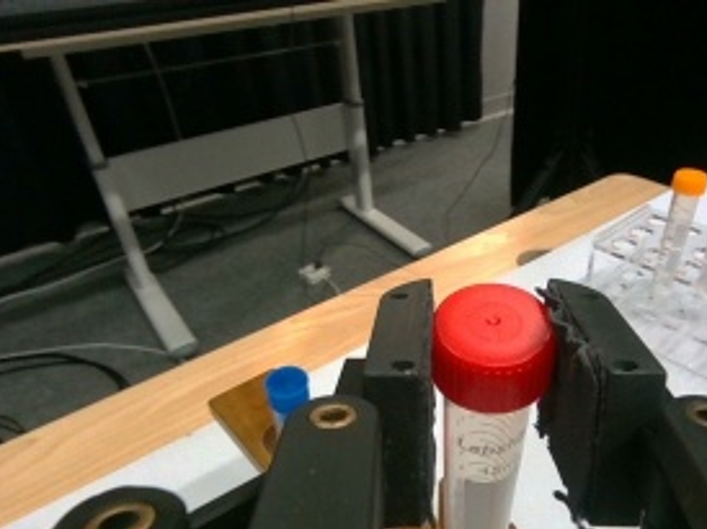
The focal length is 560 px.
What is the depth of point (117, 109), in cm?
171.8
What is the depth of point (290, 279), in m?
1.672
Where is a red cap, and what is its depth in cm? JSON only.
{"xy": [491, 326], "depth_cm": 8.6}
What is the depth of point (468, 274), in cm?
53.9
